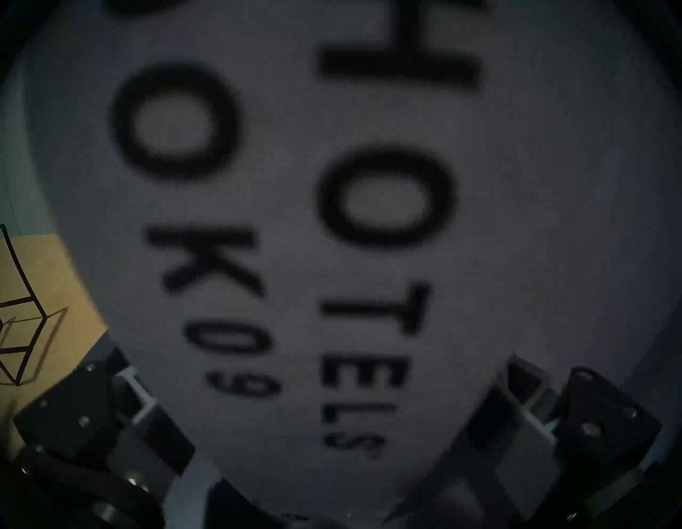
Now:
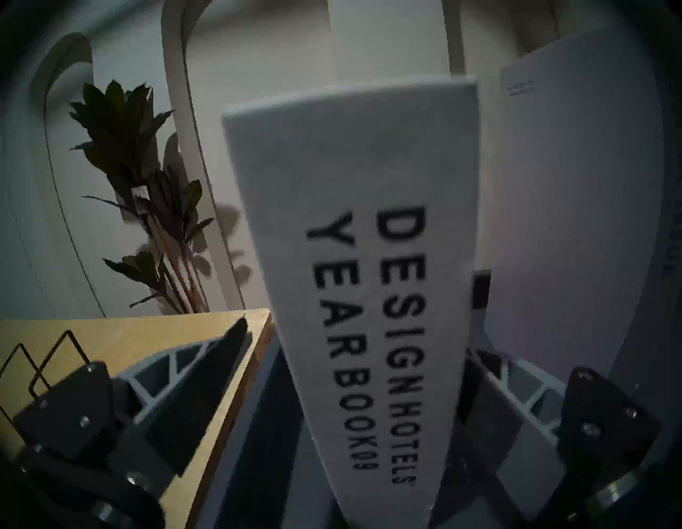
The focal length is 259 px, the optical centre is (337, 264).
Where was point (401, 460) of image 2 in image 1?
[346, 380]
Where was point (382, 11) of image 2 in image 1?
out of view
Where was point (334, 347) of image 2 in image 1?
moved
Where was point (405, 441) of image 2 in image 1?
[367, 297]
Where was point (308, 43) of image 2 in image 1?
out of view
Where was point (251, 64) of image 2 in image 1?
out of view
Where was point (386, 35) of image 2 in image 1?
out of view
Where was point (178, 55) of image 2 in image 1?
out of view
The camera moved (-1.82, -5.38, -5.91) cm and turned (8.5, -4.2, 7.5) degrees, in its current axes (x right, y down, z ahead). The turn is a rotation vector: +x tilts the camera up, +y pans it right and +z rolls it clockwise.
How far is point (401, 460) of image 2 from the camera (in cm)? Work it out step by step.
Same point in image 1: (346, 380)
Lens distortion: too large to triangulate
Estimated depth ≈ 8.6 cm
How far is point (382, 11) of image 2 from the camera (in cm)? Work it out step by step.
Same point in image 1: out of view, so can't triangulate
Estimated depth ≈ 91.5 cm
